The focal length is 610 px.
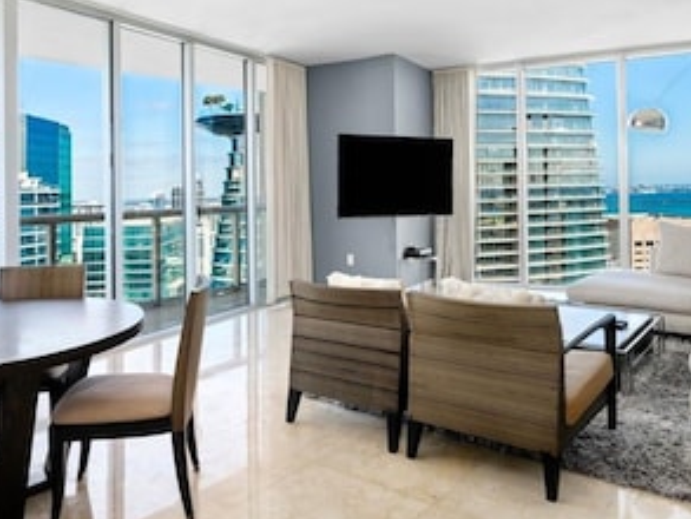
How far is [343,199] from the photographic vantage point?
4928 mm

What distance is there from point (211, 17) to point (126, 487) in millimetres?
3442

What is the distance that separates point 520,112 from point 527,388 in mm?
4928

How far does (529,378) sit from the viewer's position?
2.41m

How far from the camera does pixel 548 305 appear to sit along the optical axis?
242 centimetres

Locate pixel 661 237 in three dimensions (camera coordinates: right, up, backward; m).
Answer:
(2.69, 0.23, -5.31)

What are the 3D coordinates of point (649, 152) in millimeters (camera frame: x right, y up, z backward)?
(2997, 1103, -6051)

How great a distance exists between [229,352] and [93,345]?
2.44 metres

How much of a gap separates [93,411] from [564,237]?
222 inches

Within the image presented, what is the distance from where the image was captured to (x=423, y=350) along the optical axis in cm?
265

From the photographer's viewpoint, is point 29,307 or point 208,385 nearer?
point 29,307

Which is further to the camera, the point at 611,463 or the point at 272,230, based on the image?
the point at 272,230

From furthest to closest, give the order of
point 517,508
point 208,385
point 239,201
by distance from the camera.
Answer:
point 239,201
point 208,385
point 517,508

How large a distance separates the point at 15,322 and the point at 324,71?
469 cm

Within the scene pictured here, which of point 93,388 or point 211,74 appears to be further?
point 211,74

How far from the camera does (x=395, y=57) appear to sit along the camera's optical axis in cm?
594

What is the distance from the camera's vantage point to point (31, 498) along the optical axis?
7.98 ft

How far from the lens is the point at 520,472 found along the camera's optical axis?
264cm

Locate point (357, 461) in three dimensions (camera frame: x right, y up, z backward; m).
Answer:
(0.04, -0.86, -2.76)

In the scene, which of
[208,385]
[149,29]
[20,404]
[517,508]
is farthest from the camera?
[149,29]

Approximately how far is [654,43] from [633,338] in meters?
3.55

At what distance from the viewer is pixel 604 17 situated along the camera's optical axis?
4.80 meters

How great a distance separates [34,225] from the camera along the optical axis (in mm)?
4044
